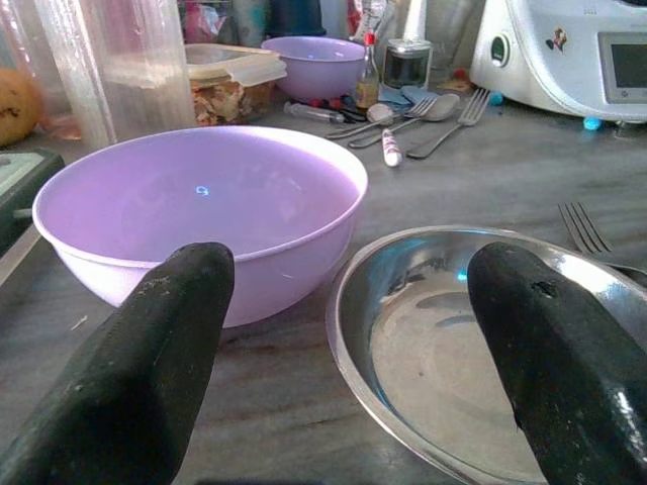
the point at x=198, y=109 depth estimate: 39.3 cm.
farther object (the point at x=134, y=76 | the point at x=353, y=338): The point at x=134, y=76.
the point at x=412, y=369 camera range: 16.8 cm.
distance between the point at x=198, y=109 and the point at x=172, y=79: 9.5 cm.
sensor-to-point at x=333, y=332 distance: 15.5 cm.
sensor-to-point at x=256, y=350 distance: 17.5 cm.
